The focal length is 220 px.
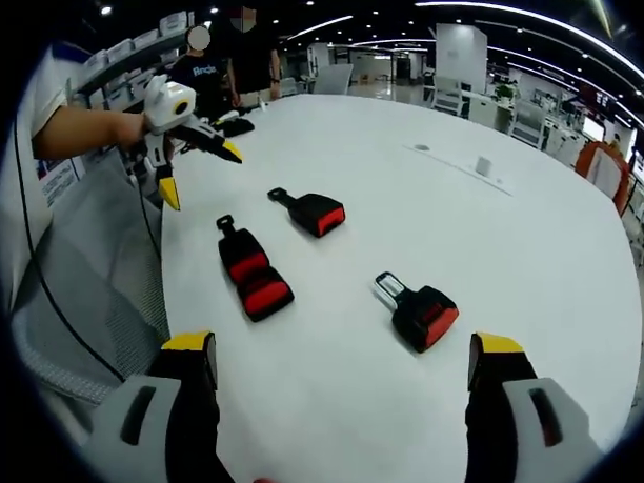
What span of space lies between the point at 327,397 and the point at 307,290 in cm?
11.7

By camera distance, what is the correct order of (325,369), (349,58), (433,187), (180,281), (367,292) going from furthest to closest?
(349,58) → (433,187) → (180,281) → (367,292) → (325,369)

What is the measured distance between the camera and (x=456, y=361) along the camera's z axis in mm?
158

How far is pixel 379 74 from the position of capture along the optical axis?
14.314 ft

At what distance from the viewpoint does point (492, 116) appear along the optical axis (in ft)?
7.659

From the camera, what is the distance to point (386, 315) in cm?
20.8

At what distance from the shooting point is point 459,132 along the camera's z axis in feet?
2.174

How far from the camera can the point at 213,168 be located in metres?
0.571

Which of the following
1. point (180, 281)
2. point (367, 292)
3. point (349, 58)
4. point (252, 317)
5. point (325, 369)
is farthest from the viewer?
point (349, 58)

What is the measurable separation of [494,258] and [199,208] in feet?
1.717

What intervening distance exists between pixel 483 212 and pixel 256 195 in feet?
1.392

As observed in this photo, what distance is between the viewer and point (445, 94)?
2708 millimetres

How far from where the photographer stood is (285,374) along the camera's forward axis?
0.173 metres

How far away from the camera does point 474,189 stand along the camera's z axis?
373mm

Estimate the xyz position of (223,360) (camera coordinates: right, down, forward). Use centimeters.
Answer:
(-9.9, 11.8, 18.4)

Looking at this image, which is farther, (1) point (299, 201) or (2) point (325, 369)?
(1) point (299, 201)

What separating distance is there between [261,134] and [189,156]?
1.042 ft

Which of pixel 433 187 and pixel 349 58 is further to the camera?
pixel 349 58

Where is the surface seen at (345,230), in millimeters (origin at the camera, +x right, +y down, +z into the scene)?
(33, -15, 312)

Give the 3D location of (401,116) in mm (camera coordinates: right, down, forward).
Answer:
(337, -545, 813)

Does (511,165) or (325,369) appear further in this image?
(511,165)

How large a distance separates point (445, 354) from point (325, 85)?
1.875 meters

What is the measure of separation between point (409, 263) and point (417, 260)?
1.2 centimetres
